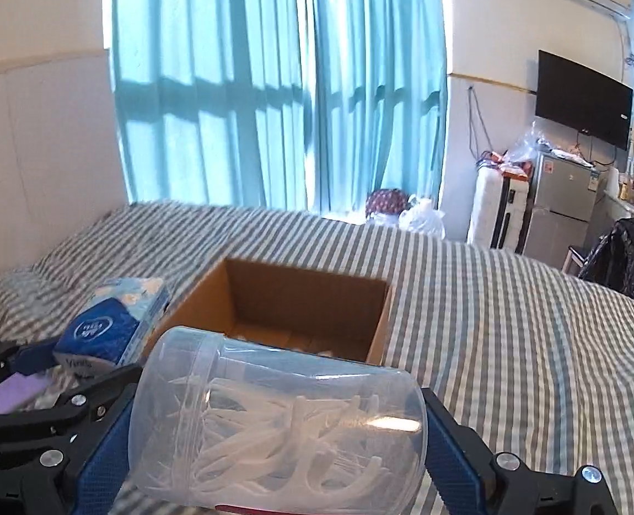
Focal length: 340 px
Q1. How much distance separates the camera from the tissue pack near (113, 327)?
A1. Its depth is about 6.2 inches.

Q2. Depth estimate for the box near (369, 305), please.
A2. I'd say 15.9 inches.

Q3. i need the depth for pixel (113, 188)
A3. I'd say 33.2 inches.

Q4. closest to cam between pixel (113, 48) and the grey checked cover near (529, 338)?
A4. That's the grey checked cover near (529, 338).

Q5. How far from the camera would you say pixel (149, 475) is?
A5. Estimated at 2.9 inches.

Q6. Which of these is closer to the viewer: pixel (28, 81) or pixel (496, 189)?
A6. Pixel (28, 81).

